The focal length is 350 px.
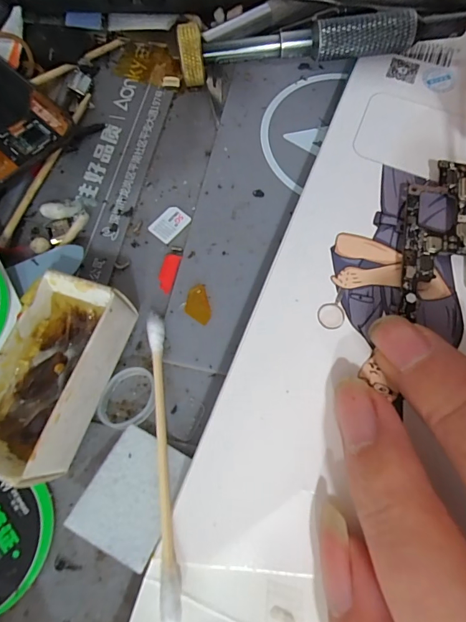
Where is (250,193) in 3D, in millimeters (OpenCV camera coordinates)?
(6, -40, 121)

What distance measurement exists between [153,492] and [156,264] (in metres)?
0.066

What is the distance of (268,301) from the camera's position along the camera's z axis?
3.97 inches

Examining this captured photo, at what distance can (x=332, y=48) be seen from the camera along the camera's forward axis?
0.412 ft

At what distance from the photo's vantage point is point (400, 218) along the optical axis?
110mm

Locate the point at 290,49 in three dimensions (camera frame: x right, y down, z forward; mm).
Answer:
(20, -94, 126)

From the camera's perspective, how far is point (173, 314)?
4.21 inches

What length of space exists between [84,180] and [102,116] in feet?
0.096

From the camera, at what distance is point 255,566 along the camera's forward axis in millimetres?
81

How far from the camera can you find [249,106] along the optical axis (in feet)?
0.437

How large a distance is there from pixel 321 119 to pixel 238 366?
3.89 inches

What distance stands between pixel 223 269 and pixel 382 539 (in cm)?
7.9

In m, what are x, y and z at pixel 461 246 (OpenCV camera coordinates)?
(0.067, -0.019, 0.104)

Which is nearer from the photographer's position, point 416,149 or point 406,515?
point 406,515

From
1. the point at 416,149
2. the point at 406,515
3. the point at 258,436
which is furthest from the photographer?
the point at 416,149

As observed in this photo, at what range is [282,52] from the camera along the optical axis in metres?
0.127

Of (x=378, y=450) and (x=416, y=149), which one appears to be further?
(x=416, y=149)

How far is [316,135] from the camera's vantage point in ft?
0.423

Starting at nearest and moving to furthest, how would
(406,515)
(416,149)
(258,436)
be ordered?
(406,515)
(258,436)
(416,149)

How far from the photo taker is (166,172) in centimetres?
12.5

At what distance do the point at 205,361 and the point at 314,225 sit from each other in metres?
0.053

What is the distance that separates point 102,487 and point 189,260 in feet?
0.221

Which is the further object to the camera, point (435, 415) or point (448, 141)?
point (448, 141)
